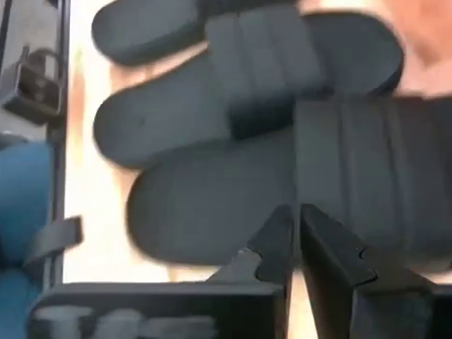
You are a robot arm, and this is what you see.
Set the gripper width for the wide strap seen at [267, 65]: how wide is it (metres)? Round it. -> 0.06 m
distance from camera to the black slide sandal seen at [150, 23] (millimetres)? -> 301 mm
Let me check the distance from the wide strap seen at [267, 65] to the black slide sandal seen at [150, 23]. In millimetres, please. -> 159 mm
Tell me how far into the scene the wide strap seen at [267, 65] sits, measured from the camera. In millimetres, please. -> 205 mm
